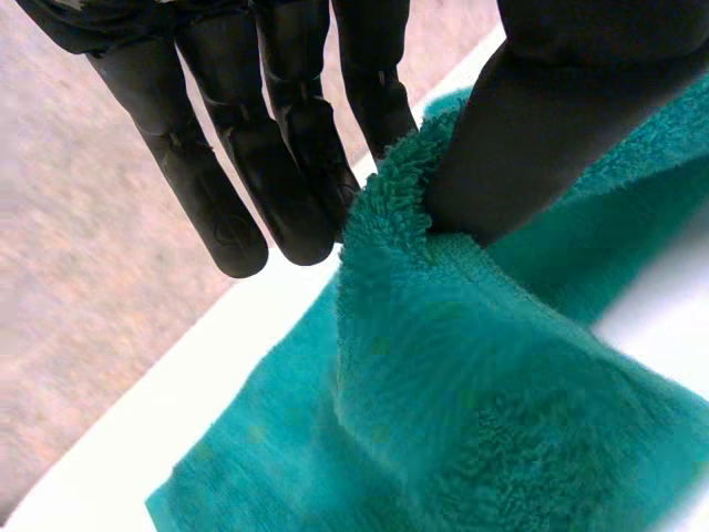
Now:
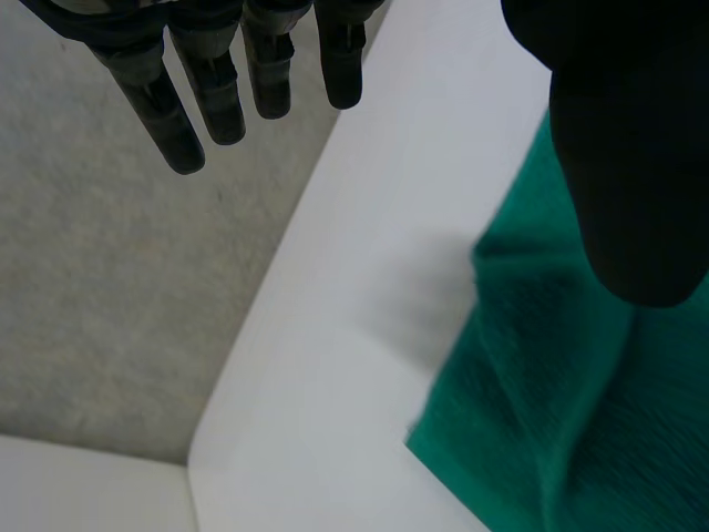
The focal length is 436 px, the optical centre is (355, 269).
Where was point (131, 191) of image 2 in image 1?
[72, 226]
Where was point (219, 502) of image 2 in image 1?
out of view
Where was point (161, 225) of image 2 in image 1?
[88, 267]
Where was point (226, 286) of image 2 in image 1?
[131, 344]
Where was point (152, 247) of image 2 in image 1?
[70, 285]
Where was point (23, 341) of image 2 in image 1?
out of view
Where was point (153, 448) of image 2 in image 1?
out of view
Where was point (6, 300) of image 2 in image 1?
out of view
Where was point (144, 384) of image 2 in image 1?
out of view
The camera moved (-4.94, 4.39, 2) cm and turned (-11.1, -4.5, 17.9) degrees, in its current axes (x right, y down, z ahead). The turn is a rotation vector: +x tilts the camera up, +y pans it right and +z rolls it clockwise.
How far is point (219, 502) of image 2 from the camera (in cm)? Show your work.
Match in image 1: out of view, so can't triangulate
Depth ≈ 44.8 cm
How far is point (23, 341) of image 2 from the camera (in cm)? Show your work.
Match in image 1: out of view, so can't triangulate
Depth ≈ 50.2 cm
